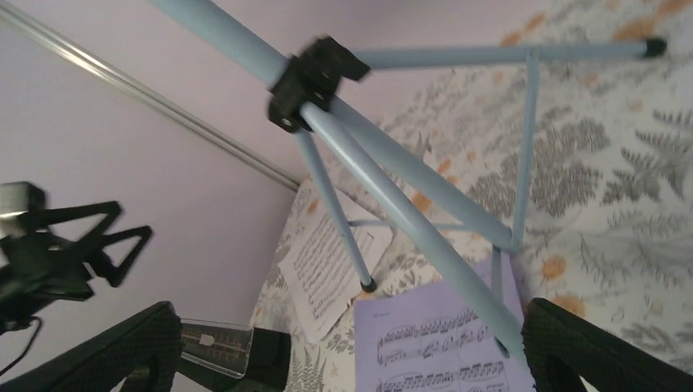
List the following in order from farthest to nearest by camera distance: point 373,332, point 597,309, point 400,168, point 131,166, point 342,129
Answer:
1. point 131,166
2. point 373,332
3. point 597,309
4. point 400,168
5. point 342,129

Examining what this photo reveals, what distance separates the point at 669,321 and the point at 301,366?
43.5cm

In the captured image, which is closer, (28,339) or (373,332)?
(373,332)

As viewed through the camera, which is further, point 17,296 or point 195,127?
point 195,127

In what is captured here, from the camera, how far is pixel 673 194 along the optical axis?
25.0 cm

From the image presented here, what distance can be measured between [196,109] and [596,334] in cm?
90.7

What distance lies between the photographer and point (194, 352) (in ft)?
1.55

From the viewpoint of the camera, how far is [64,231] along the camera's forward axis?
65.7 centimetres

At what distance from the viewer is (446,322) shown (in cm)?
35.1

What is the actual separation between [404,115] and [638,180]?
0.43m

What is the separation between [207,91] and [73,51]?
0.952 ft

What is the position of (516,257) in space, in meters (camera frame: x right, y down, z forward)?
(0.157, 0.054, 0.324)

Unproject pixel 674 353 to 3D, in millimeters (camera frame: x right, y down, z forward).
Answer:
(196, 93, 209)

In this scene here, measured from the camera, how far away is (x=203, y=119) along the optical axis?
869 millimetres

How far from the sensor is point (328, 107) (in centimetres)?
18.6

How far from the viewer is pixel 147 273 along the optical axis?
0.71 m

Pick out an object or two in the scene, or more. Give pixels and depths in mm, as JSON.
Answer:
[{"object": "lavender sheet", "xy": [433, 344], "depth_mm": 350}, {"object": "black box", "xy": [238, 352], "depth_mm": 500}, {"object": "tripod legs", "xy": [393, 188], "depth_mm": 171}]

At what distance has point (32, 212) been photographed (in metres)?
0.32
